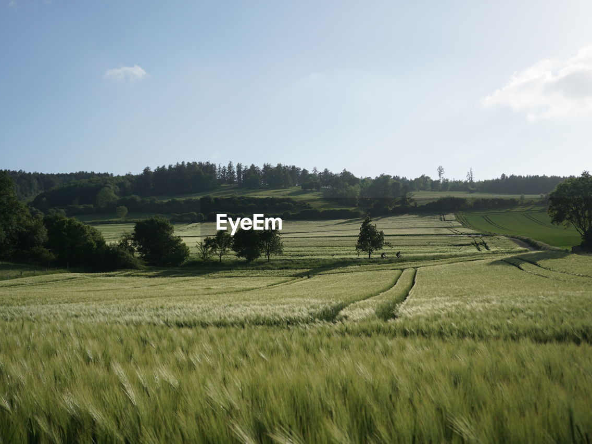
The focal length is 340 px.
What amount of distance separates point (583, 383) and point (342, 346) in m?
3.03

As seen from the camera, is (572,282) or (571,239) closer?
(572,282)

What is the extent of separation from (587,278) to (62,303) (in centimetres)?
3386

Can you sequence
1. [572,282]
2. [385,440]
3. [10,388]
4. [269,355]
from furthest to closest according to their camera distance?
[572,282] > [269,355] > [10,388] > [385,440]

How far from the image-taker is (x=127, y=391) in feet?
8.87

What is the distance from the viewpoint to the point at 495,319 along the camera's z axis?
7295 mm

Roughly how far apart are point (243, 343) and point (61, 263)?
63.7m

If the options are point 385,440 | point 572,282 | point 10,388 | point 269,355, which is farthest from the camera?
point 572,282

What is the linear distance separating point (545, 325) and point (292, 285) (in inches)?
1042

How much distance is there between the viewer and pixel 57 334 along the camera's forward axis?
619 centimetres

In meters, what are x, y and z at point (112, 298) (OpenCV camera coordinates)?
(-11.18, 4.69, 20.77)

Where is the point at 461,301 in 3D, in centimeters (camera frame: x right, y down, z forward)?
(604, 290, 1223)

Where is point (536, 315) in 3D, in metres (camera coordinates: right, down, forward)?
(5.60, 2.18, 7.79)

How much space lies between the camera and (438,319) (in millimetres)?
7856

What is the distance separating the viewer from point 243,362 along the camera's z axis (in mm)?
3819

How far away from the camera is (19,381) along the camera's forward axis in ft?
10.8

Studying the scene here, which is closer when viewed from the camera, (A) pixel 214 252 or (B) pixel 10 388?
(B) pixel 10 388

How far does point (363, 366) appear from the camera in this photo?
3147 mm

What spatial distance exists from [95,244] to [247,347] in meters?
63.0

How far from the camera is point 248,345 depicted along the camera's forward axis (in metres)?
5.01

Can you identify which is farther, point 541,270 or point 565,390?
point 541,270

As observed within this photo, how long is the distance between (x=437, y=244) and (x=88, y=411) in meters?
73.4

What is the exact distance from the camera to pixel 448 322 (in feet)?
23.9
